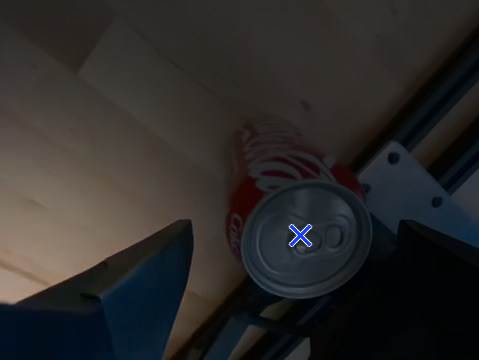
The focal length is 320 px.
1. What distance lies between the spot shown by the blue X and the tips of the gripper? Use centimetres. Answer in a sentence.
From the end effector fingertips to the spot shown by the blue X it is 2.1 centimeters.
